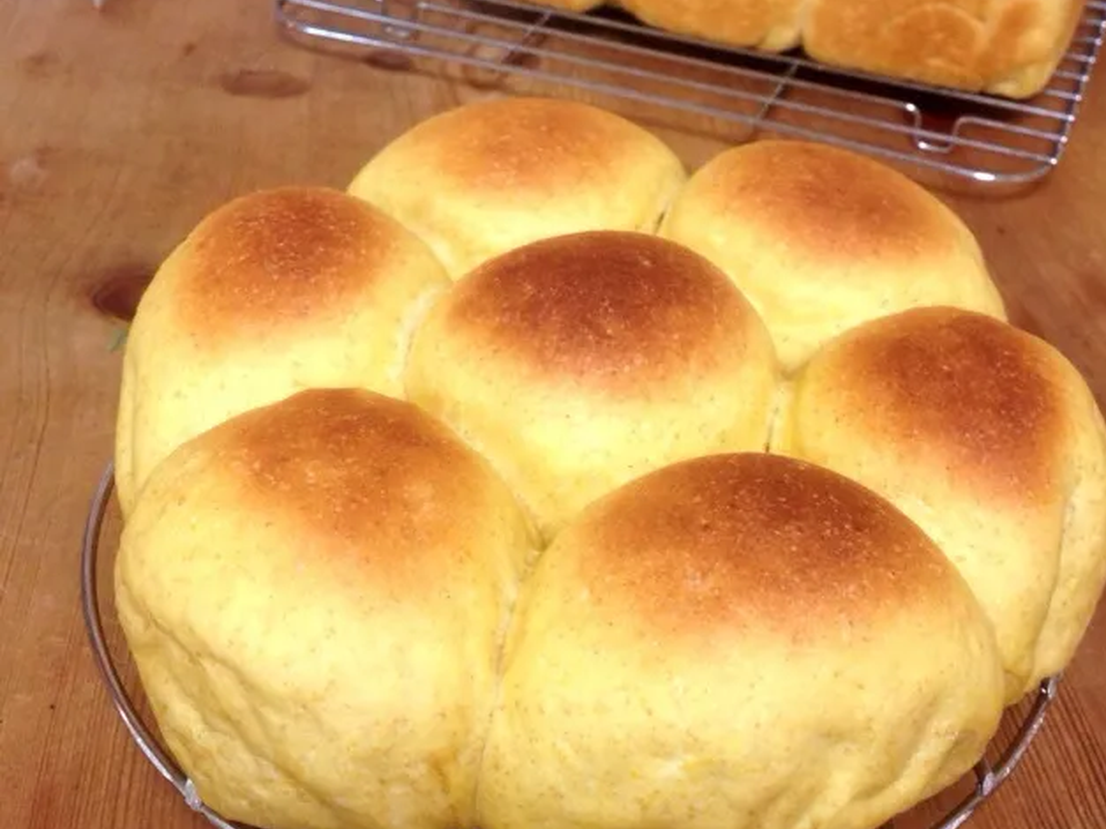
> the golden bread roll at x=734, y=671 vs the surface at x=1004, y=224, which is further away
the surface at x=1004, y=224
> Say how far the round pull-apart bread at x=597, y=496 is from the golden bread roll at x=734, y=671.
0.050m
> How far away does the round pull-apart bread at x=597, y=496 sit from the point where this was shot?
0.461m
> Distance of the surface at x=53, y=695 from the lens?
0.485m
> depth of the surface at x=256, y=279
0.482m
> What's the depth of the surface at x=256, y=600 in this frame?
0.435m
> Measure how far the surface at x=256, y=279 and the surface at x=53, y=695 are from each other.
0.100m
